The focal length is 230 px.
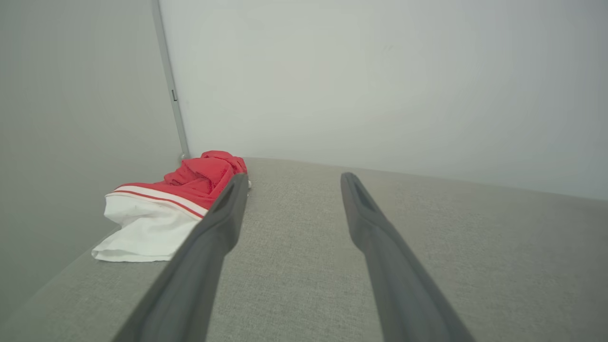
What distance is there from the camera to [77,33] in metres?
0.46

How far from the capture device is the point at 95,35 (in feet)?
1.63

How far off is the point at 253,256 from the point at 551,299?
1.070 feet

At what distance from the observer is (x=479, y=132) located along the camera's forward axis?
0.60 metres

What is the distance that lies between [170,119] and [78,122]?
10.85 inches

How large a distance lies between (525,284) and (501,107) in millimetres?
500

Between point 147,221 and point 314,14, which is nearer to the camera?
point 147,221

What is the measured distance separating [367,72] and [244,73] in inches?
13.98

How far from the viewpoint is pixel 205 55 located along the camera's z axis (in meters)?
0.69

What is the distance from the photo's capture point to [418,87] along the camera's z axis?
0.60 metres

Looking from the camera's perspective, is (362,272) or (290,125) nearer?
(362,272)

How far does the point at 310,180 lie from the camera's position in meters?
0.45

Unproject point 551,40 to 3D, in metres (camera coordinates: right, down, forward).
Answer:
(0.566, -0.283, 0.489)

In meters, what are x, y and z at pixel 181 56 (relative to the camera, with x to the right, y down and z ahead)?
(-0.380, -0.335, 0.714)

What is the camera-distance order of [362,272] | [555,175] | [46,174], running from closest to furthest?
1. [362,272]
2. [46,174]
3. [555,175]

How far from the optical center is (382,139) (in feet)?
2.21

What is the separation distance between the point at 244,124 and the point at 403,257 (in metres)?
0.75

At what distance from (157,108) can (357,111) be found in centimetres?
60.0

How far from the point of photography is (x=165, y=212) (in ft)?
1.02

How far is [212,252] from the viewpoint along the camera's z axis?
7.1 cm

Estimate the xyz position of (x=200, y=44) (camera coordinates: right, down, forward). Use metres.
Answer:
(-0.308, -0.356, 0.685)

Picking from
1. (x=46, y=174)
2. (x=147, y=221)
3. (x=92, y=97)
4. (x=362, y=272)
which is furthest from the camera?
(x=92, y=97)

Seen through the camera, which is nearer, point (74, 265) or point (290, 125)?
point (74, 265)
